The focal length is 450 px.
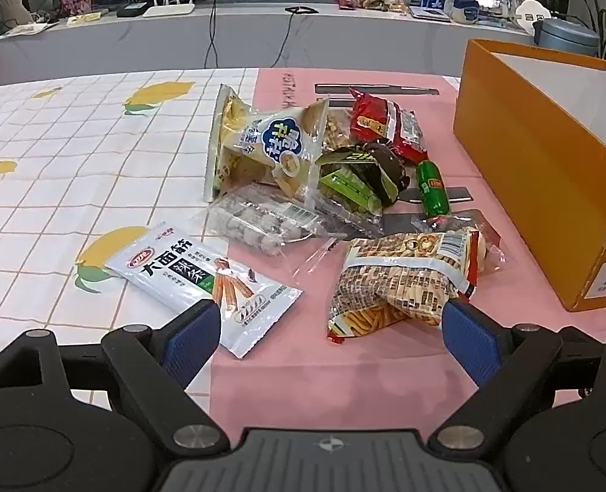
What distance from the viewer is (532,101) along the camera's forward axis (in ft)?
0.988

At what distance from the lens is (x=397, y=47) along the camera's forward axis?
151.5 centimetres

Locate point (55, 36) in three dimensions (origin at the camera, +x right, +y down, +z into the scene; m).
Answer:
(-0.992, -0.788, 1.440)

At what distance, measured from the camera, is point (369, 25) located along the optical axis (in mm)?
1466

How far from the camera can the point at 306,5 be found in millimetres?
1555

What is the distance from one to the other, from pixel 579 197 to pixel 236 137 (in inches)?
10.43

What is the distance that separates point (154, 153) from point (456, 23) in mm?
1443

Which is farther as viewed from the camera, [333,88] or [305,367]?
[333,88]

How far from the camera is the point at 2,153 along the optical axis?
0.461 metres

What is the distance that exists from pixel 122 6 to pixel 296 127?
163.8 centimetres

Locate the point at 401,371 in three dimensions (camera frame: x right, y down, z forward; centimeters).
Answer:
(5.5, 7.2, 24.7)

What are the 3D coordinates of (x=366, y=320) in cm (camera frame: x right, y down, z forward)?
(3.7, 4.5, 26.6)

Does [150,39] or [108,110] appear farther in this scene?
[150,39]

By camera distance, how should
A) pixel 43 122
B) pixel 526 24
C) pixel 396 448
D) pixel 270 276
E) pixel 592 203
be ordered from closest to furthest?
pixel 396 448 < pixel 592 203 < pixel 270 276 < pixel 43 122 < pixel 526 24

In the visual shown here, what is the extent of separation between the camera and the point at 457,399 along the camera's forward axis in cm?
22.9

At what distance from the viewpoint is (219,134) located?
37.4cm

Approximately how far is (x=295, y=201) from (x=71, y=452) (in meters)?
0.308

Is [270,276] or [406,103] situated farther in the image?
[406,103]

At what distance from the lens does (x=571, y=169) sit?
0.260 meters

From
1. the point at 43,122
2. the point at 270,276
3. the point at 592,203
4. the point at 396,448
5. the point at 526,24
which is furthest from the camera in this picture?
the point at 526,24

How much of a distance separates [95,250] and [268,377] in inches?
7.20

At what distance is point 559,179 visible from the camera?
27.7cm

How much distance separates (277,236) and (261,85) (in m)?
0.344
